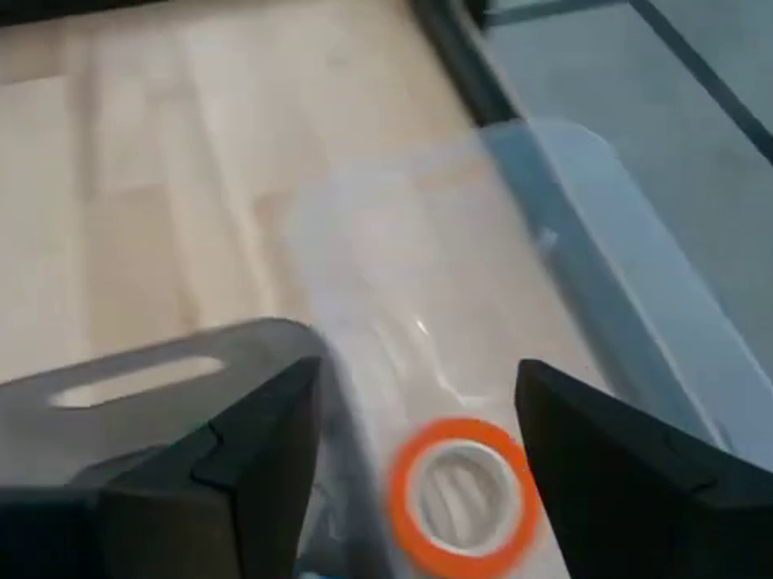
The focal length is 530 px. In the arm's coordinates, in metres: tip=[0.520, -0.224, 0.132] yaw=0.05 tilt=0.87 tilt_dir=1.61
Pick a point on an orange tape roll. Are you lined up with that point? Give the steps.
Orange tape roll: at (464, 481)
Where the gripper would land if it went straight down: (393, 494)
Error right in the image ≈ 0.032 m
Error up in the image ≈ 0.006 m
Image right, in the arm's axes = (cos(yaw), sin(yaw)) = (cos(0.05), sin(0.05)) = (0.999, 0.050)
Image up, in the arm's axes = (-sin(yaw), cos(yaw)) = (-0.050, 0.999)
Move = error right × image right + error up × image up = 0.032 × (0.999, 0.050) + 0.006 × (-0.050, 0.999) = (0.032, 0.008) m
Target = tip + move = (0.520, -0.224) + (0.032, 0.008) = (0.552, -0.216) m
Distance to move = √(0.032² + 0.008²) = 0.033 m
Lined up (within 0.02 m)? 0.033 ≥ 0.02, so no
